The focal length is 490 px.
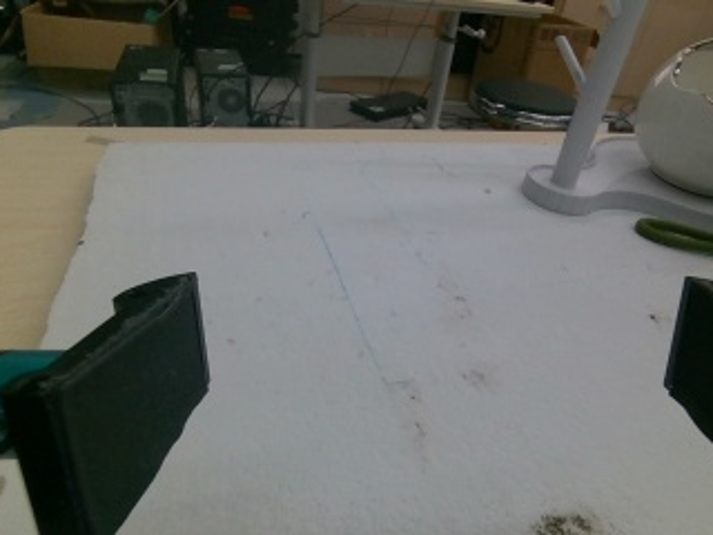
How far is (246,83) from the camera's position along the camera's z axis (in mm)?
1575

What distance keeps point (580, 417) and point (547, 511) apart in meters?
0.051

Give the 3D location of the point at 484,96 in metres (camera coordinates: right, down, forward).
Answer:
(0.352, -0.467, 1.303)

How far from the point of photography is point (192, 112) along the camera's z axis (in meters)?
1.607

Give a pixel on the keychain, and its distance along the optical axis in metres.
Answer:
(698,237), 0.339 metres

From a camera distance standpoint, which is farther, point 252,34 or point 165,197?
point 252,34

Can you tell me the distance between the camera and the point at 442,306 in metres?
0.259

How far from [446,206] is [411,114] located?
214.4 cm

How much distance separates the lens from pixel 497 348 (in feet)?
0.777

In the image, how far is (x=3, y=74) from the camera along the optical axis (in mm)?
2282

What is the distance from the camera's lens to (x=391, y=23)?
2056 mm

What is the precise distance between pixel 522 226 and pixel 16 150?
1.282 feet

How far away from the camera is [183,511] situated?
163 millimetres

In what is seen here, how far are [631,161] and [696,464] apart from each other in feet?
1.038

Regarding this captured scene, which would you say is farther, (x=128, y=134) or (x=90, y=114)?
(x=90, y=114)

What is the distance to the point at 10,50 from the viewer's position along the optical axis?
8.208 feet

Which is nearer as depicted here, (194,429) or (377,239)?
(194,429)

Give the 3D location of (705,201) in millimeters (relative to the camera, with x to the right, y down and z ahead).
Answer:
(285, -54, 375)
